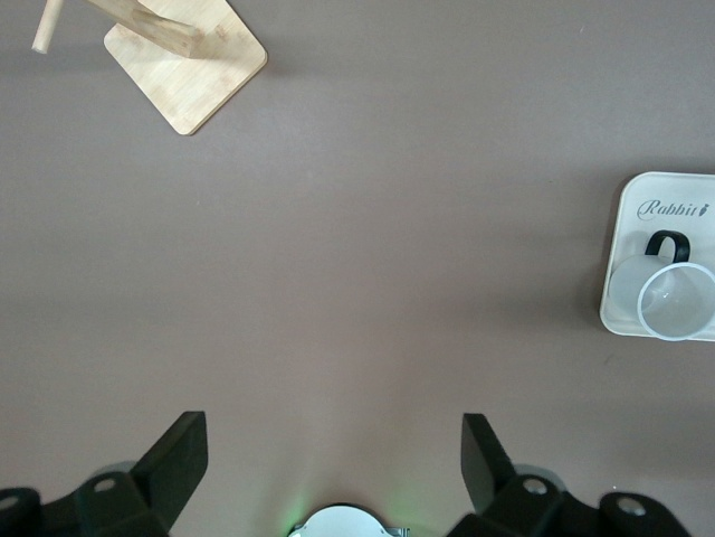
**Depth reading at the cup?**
Around 0.553 m.

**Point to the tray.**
631,239

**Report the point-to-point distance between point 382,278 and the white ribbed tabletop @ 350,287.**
Not in view.

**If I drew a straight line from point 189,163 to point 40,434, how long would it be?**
Around 0.525 m.

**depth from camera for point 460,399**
Around 0.645 m.

